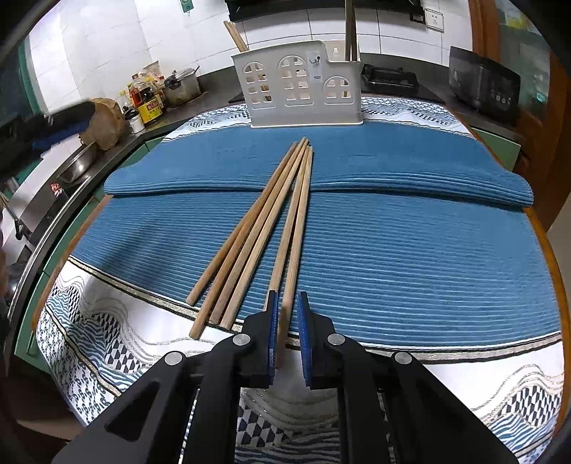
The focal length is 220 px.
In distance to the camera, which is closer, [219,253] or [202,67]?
[219,253]

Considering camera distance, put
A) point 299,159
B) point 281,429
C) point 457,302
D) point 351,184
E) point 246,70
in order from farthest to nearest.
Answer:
point 246,70 → point 299,159 → point 351,184 → point 457,302 → point 281,429

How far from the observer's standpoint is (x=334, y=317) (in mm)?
137

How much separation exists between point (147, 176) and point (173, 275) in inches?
8.90

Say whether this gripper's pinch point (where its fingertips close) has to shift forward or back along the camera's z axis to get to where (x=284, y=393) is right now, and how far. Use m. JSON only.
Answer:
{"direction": "back", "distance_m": 0.019}

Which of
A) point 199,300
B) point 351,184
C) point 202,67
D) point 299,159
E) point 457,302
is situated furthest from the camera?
point 202,67

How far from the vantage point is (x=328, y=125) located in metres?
0.306

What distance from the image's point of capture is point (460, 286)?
0.126m

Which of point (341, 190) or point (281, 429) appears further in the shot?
point (341, 190)

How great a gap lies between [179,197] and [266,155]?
12.7 centimetres

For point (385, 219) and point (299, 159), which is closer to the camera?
point (385, 219)

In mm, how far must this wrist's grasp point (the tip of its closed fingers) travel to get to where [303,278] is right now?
34

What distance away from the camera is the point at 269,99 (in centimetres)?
29.7

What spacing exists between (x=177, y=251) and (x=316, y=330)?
0.167 meters

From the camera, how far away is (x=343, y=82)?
0.247 m

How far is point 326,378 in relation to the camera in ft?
0.213

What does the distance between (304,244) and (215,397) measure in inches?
5.52

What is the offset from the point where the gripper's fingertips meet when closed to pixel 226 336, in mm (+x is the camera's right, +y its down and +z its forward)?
(-42, 29, 11)

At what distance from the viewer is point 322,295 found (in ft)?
0.487

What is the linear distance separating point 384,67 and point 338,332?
3.800ft

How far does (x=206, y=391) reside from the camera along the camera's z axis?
0.052 metres

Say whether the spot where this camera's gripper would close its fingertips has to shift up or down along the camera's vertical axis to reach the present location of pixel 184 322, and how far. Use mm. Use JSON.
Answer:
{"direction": "down", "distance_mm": 25}

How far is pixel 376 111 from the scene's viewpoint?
12.97 inches

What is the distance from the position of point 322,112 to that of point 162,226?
28.0 centimetres

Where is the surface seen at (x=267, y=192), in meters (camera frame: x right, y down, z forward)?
(-0.017, -0.051, 0.217)

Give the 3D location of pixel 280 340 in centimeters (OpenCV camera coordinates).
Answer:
(-0.3, 6.3, 13.3)

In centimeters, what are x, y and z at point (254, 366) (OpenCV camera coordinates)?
(-1.1, 4.4, 6.9)
